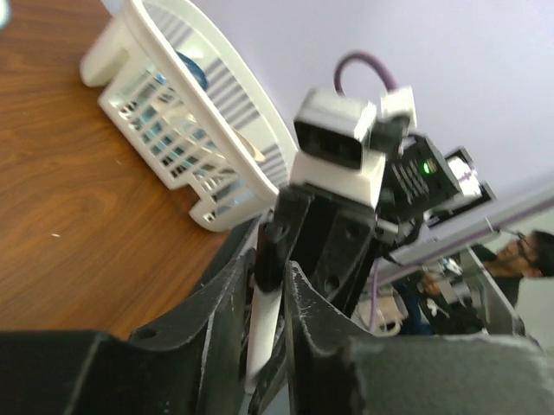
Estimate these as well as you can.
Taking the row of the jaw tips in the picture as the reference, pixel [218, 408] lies below it.
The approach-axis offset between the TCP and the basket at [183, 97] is 33.4 centimetres.
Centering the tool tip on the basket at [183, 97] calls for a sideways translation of 12.2 centimetres left.
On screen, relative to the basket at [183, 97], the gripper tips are lower.
